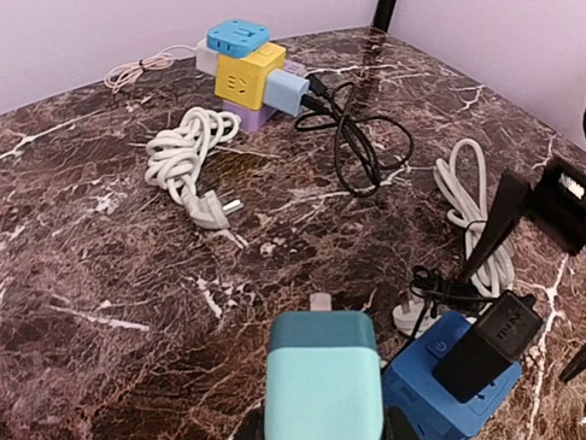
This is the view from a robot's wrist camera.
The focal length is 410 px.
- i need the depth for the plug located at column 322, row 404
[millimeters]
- 82 mm
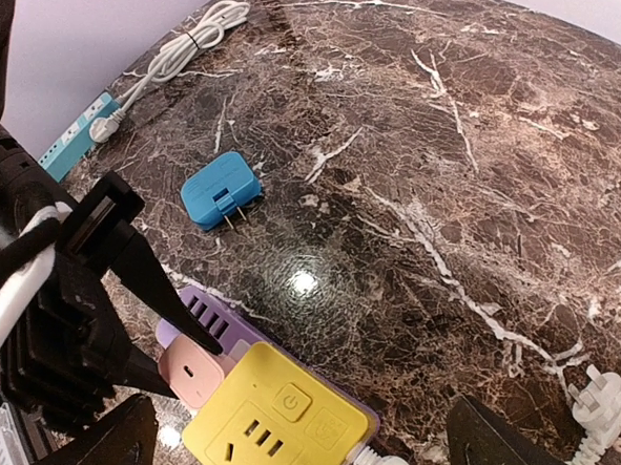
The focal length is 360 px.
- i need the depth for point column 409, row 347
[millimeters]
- 210 mm
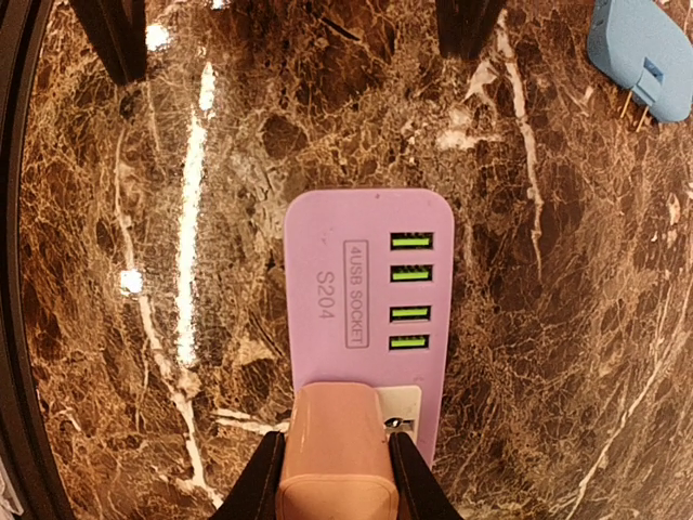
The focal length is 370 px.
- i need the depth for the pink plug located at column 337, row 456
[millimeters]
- 73 mm
